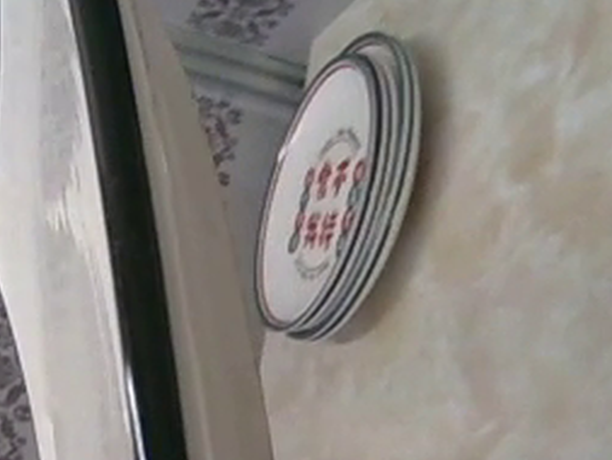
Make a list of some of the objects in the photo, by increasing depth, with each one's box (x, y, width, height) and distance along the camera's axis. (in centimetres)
- white plate: [298, 34, 123, 307], 57.3 cm
- white plate: [256, 58, 126, 271], 63.9 cm

